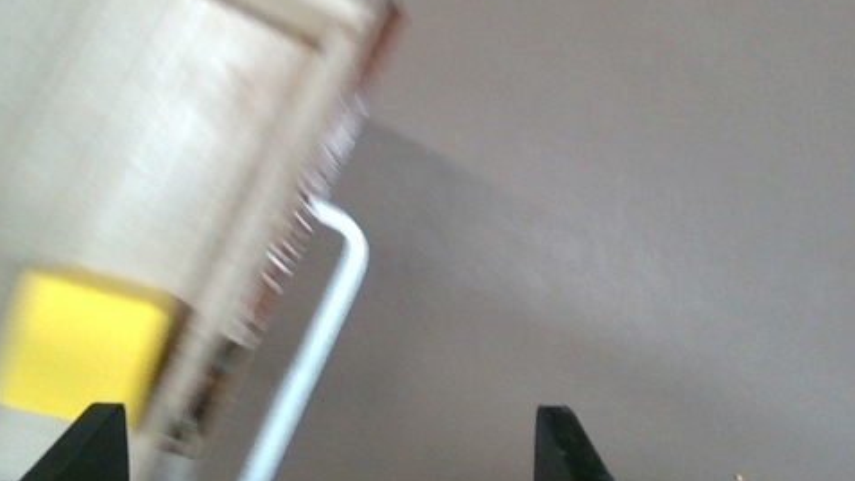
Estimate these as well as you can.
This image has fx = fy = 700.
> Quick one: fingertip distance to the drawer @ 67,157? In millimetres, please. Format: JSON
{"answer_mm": 197}
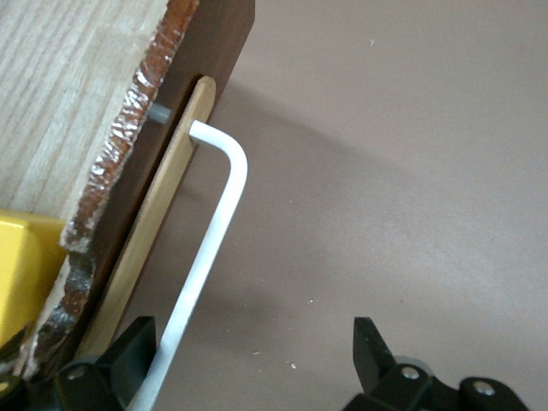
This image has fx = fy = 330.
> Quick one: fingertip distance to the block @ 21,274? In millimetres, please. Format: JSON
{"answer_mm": 101}
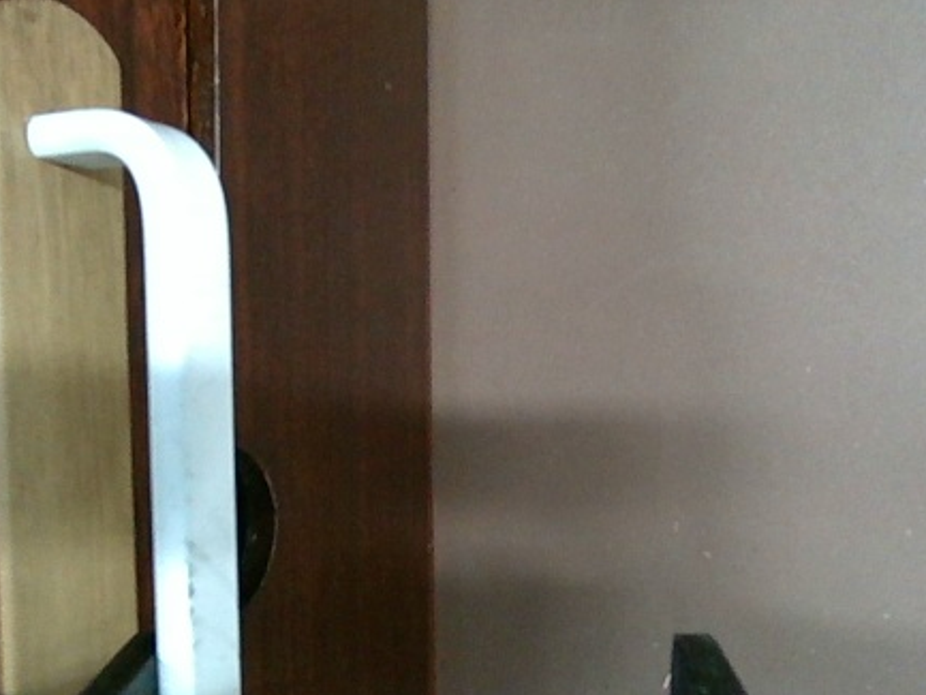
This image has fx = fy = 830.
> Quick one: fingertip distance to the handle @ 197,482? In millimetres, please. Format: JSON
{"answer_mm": 66}
